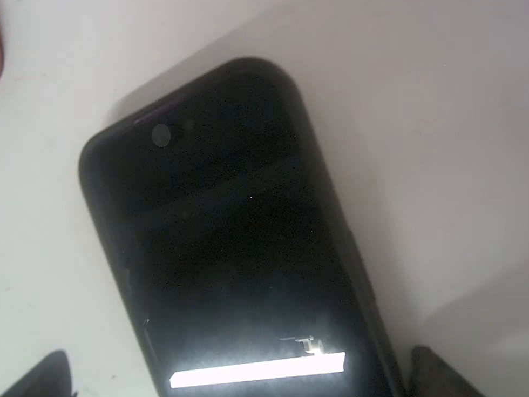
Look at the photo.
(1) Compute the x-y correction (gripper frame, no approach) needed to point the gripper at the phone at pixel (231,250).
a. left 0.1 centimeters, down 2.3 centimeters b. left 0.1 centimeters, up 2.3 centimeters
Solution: b.
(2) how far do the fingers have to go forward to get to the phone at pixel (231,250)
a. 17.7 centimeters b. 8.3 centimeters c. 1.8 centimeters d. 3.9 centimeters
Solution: c.
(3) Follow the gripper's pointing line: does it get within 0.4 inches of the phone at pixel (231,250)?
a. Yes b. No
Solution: b.
